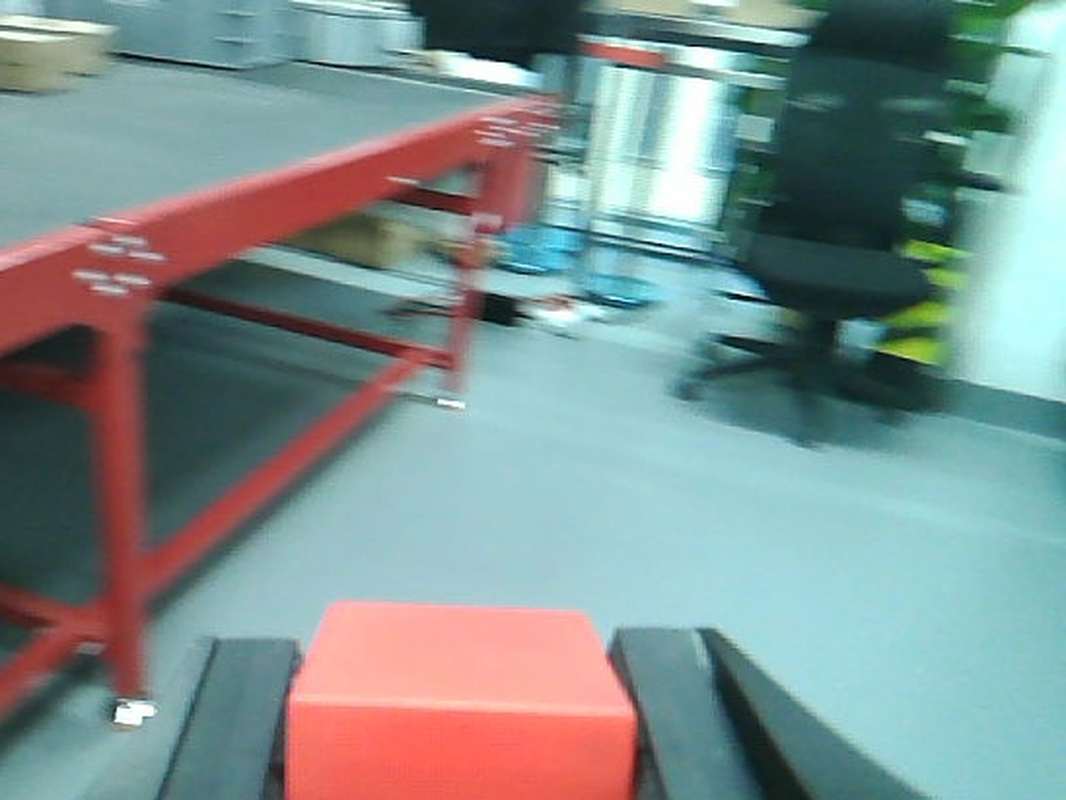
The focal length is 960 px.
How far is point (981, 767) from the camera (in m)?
1.563
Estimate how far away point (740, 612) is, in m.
1.875
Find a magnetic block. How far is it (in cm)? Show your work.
Position in the image: (463, 734)
Edges: (286, 768), (631, 768)
Span in the image = 631 - 286 = 345 px
Real span ≈ 3.4 cm
Depth = focal length * real span / span in the image = 960 * 3.4 / 345 = 9.5 cm
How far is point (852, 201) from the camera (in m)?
2.904
